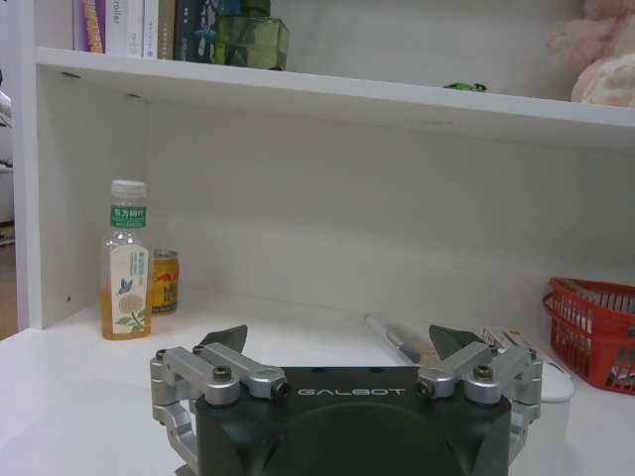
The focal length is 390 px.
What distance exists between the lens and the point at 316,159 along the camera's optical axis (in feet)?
2.172

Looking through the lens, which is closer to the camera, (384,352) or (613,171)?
(384,352)

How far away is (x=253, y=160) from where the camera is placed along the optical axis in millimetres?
673

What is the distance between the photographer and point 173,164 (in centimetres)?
68.9

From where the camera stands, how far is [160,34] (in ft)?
1.554

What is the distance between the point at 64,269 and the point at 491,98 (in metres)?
0.572

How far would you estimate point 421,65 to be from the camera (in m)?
0.623

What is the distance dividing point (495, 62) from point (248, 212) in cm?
47.1

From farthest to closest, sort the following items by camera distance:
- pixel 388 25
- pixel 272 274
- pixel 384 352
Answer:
pixel 272 274, pixel 388 25, pixel 384 352

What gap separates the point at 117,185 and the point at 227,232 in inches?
9.58

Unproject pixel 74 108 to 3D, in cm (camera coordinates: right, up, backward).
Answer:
(-32.1, 17.7, -51.1)

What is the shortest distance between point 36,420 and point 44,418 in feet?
0.051

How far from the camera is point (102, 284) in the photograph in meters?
0.493

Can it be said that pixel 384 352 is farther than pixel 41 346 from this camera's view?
Yes

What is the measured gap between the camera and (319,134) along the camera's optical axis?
2.144 ft

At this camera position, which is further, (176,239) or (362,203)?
(176,239)

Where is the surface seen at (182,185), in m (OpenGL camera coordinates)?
(-0.242, 0.101, -0.695)

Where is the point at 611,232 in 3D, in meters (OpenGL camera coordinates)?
(0.484, 0.017, -0.637)

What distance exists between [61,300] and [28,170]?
18.1 cm

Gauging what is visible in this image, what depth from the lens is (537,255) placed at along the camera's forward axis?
0.656 meters

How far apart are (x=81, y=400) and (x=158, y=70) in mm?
348

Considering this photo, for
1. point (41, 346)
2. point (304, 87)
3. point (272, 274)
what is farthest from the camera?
point (272, 274)

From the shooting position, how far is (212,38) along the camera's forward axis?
517 mm
